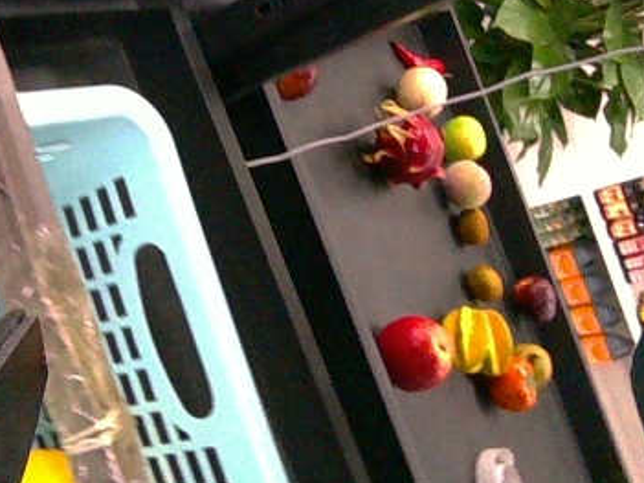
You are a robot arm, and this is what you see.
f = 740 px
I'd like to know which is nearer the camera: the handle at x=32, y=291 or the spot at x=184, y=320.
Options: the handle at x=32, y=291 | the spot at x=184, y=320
the handle at x=32, y=291

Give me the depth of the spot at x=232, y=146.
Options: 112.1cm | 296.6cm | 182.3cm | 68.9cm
68.9cm

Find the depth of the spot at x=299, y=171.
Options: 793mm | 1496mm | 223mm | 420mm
793mm

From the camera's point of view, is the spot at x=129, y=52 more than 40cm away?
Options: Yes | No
Yes

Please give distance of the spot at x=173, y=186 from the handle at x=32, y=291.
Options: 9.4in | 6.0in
9.4in

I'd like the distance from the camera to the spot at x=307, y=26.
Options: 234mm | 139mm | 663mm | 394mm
663mm

